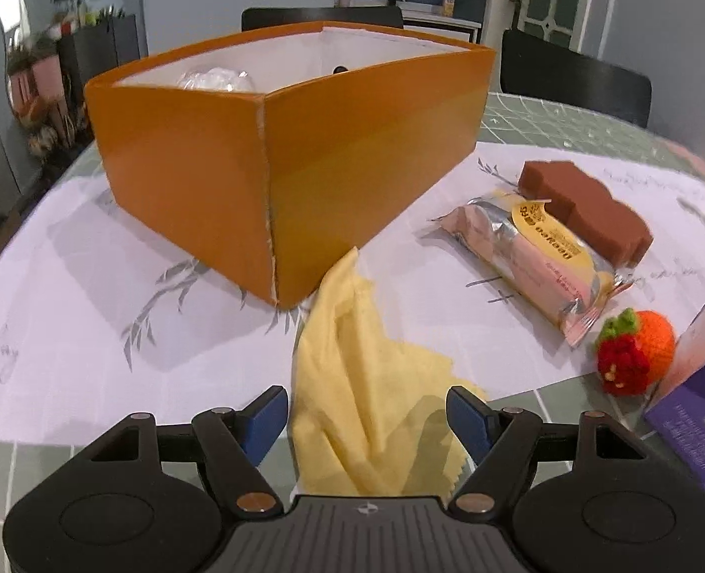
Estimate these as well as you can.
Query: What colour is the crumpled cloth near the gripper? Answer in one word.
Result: Yellow
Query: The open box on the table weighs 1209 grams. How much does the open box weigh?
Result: 1209 grams
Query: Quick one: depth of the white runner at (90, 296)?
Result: about 201 mm
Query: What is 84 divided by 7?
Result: 84 divided by 7 is 12.
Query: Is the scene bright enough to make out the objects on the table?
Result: Yes, the lighting is bright enough to see the objects on the table clearly.
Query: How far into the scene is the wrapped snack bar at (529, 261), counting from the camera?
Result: about 197 mm
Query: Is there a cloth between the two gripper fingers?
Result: Yes, there is.
